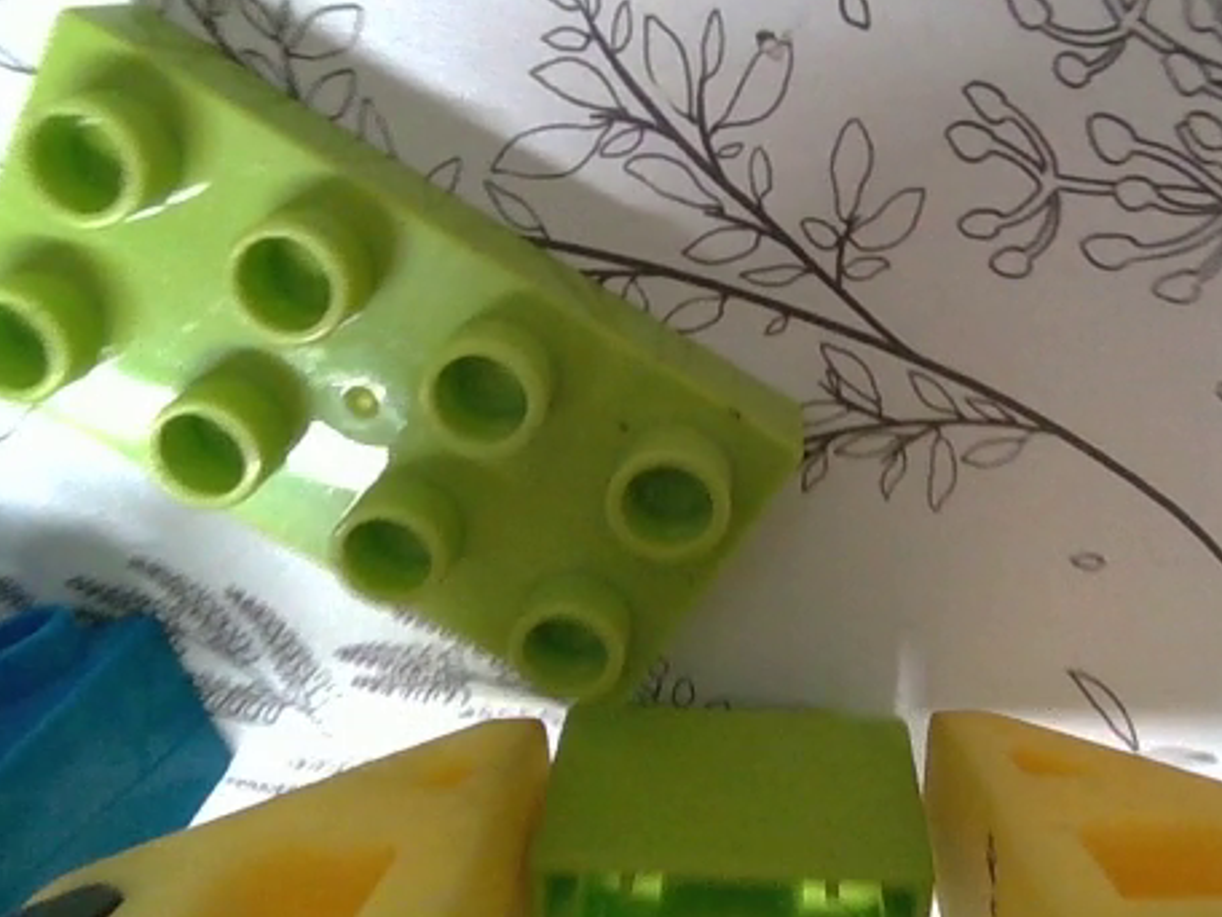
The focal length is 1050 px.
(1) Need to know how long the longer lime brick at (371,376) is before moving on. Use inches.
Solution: 2.4 inches
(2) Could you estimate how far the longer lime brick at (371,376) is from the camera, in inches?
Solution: 3.2 inches
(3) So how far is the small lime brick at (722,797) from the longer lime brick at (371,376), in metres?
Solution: 0.044 metres
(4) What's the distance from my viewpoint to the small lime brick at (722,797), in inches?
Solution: 3.3 inches
